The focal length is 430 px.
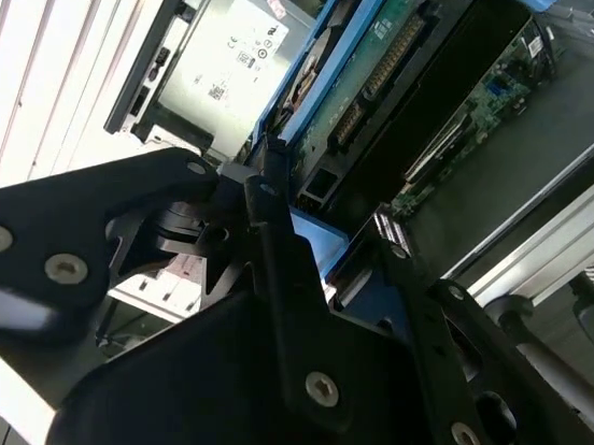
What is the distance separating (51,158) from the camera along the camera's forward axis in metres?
0.530

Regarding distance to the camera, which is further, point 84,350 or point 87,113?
point 87,113

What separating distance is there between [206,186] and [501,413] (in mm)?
85

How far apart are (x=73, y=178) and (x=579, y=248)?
70.4 cm

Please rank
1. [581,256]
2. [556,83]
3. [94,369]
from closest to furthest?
[94,369] < [556,83] < [581,256]

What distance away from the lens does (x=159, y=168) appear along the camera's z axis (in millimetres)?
101

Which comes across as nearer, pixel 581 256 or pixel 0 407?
pixel 0 407

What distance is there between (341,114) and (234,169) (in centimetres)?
3.5

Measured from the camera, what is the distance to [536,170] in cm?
39.3

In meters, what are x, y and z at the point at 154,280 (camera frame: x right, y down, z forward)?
(-0.217, 0.088, 0.647)

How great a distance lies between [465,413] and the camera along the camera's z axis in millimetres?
77

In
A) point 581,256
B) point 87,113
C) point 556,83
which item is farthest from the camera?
point 581,256

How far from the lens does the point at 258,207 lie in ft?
0.343

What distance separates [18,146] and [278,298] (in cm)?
57.2

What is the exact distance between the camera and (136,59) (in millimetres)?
297

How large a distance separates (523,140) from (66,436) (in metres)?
0.480

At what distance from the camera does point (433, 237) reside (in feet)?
1.632

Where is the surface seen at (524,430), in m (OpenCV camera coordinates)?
(0.047, 0.043, 0.090)

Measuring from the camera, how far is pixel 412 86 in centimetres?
11.6

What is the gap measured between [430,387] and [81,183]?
0.254 ft

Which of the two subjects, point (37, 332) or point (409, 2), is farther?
point (409, 2)

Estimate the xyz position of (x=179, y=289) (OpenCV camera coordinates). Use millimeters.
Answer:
(-182, 104, 659)

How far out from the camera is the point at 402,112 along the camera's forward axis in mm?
119
